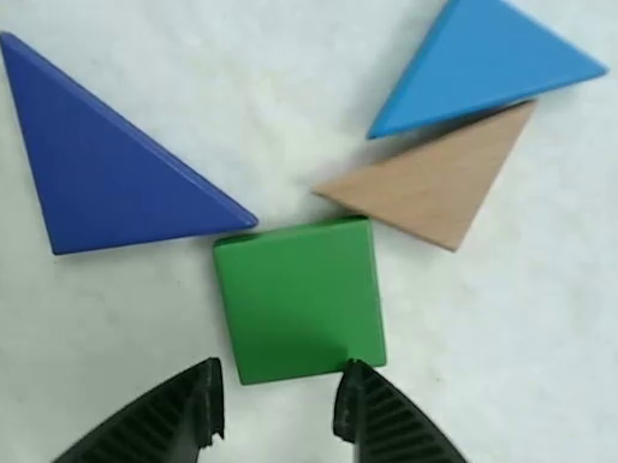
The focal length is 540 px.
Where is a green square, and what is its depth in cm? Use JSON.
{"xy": [299, 295], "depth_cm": 12.2}
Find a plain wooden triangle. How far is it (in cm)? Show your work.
Location: (432, 180)
Endpoints: (423, 143), (461, 241)
Apparent span = sqrt((461 - 423)**2 + (241 - 143)**2) = 105 px
True span ~ 2.2 cm
Distance = focal length * true span / apparent span = 540 * 2.2 / 105 = 11.3 cm
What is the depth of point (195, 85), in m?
0.118
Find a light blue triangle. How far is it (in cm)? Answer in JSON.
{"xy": [480, 61], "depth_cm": 10.3}
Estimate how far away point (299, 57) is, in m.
0.115
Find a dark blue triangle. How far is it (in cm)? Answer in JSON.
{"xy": [108, 168], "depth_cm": 11.6}
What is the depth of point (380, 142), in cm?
11.9
